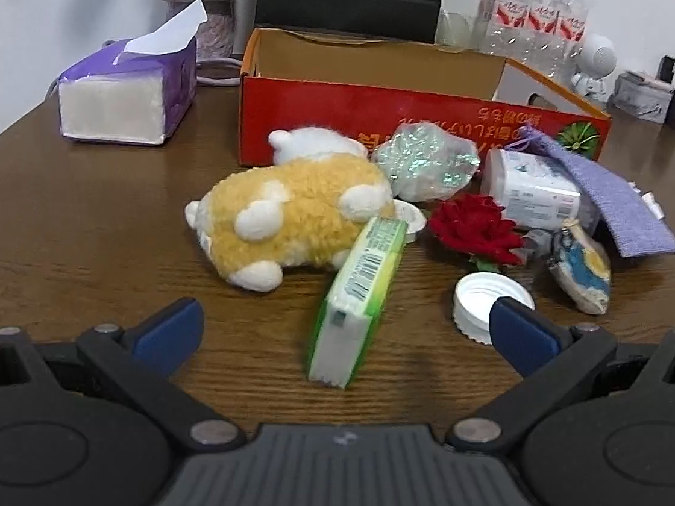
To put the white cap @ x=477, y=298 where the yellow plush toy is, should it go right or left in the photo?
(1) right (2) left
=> 2
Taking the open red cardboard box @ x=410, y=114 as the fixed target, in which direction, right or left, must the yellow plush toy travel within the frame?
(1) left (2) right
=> 2
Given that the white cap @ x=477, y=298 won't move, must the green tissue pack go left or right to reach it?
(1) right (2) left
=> 1
